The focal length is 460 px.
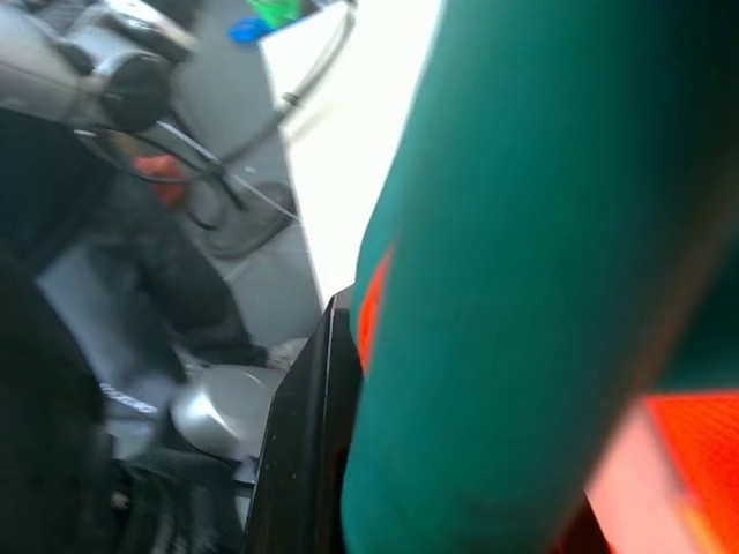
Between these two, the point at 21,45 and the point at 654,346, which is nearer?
the point at 654,346

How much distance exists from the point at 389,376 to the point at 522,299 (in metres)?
0.020

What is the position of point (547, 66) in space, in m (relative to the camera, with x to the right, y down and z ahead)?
(0.018, -0.020, 0.044)

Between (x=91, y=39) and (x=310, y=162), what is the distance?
17.1cm

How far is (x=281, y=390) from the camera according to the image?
2.86 inches

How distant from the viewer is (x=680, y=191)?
0.149 ft

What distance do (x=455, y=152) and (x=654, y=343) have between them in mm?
32

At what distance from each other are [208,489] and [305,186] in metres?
0.239

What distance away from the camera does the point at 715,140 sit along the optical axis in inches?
1.76

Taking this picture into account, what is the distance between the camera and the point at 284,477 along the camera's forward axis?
0.062 meters

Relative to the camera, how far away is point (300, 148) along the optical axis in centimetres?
39.2

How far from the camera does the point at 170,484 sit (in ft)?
1.017

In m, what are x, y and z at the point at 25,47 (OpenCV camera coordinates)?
(-0.207, -0.141, 0.277)

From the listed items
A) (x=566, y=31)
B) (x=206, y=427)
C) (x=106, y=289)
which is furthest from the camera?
(x=106, y=289)

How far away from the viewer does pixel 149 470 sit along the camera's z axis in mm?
311

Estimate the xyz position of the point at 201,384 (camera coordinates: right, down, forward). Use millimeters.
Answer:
(-142, 95, 400)

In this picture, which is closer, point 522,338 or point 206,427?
point 522,338

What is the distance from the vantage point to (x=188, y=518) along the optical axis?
29.6 cm

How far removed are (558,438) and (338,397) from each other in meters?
0.031

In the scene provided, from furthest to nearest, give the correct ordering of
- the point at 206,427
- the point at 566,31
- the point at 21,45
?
the point at 206,427 > the point at 21,45 > the point at 566,31

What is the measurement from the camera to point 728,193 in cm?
4.7

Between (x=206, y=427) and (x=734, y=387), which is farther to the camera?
(x=206, y=427)

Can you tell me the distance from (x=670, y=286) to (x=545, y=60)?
1.11 inches
